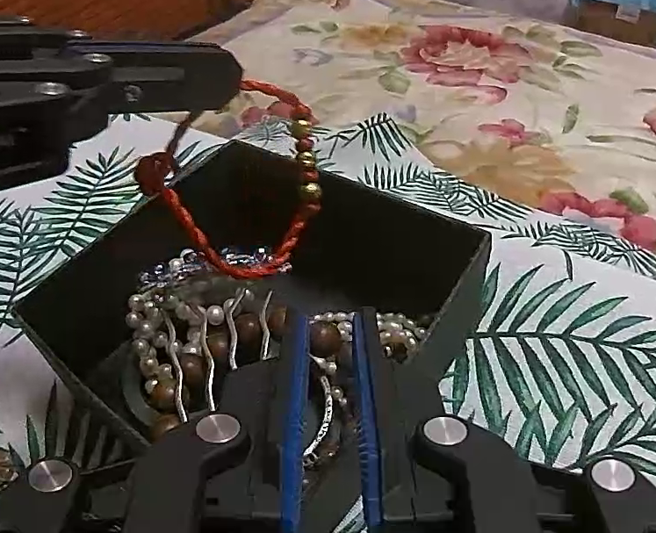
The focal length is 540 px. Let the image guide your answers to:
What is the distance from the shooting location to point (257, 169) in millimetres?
235

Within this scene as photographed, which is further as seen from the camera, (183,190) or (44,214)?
(44,214)

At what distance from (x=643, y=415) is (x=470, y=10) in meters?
1.251

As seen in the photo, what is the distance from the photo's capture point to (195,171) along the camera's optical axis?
227 millimetres

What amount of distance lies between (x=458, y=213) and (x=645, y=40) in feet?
4.200

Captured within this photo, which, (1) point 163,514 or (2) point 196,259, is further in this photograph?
(2) point 196,259

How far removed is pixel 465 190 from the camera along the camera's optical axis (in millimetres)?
714

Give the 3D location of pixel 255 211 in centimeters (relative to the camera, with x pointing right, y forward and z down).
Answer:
(-3.3, 24.8, -2.5)

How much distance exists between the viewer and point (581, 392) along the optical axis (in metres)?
0.198

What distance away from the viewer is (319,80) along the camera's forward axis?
97.7 cm

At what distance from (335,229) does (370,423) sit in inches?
5.66

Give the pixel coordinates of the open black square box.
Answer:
(448, 302)

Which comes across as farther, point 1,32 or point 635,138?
point 635,138

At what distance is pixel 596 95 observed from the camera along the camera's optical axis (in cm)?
91.3

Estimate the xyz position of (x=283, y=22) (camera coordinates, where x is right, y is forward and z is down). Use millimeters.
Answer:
(-101, 1116, -540)

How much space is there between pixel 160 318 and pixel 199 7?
1.225 metres

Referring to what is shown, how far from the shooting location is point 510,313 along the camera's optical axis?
0.230m

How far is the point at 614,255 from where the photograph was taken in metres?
0.582
